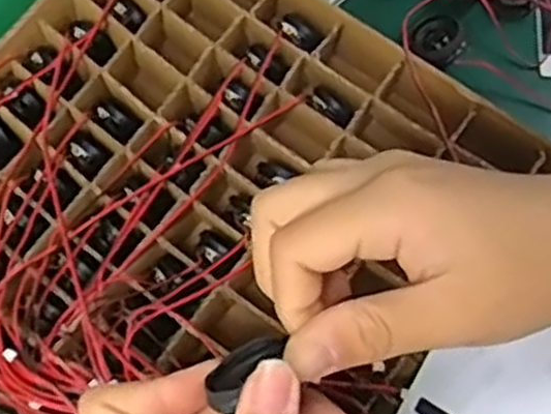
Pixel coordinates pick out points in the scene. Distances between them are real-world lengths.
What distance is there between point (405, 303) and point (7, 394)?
0.22 m

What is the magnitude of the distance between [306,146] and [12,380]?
18.8 centimetres

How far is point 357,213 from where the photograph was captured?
0.779ft

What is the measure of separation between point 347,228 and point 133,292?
17.9 centimetres

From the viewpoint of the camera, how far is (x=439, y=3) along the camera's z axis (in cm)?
45.4

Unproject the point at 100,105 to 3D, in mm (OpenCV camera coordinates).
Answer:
(-92, -55, 427)

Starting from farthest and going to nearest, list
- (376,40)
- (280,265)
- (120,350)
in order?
(376,40) → (120,350) → (280,265)

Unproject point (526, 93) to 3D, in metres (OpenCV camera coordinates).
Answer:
(0.142, -0.064, 0.445)

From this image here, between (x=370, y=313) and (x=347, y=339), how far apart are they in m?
0.01

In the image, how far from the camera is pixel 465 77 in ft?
1.48

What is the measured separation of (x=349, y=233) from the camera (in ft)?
0.78

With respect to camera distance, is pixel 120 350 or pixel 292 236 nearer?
pixel 292 236

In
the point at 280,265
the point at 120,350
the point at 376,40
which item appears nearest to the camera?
the point at 280,265

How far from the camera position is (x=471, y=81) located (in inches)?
17.85

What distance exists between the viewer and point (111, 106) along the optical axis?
42.7 centimetres

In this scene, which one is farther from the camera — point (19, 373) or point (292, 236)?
point (19, 373)

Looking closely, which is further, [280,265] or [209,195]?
[209,195]

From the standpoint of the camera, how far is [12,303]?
0.39m

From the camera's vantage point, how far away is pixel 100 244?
0.41m

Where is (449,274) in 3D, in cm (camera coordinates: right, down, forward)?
(5.1, 1.9, 23.3)

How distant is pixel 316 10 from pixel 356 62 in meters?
0.04

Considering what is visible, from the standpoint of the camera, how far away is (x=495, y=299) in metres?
0.23

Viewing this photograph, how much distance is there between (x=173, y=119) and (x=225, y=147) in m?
0.04
